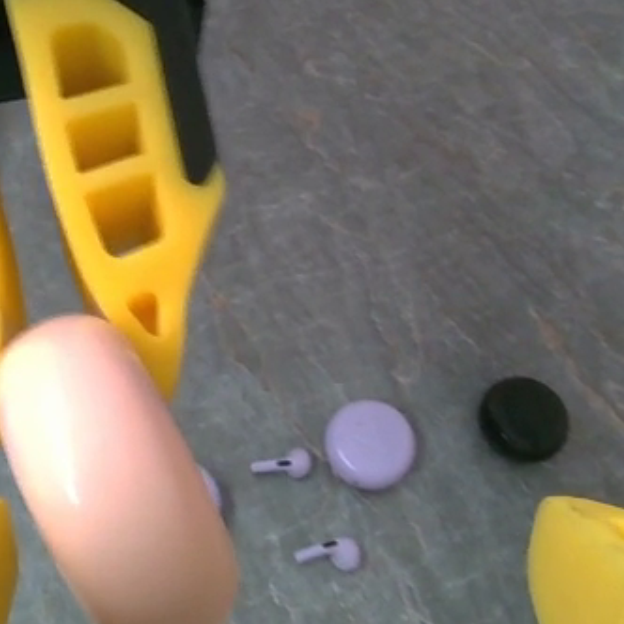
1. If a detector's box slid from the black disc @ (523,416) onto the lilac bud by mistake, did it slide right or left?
left
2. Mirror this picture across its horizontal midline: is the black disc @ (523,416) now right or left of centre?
right
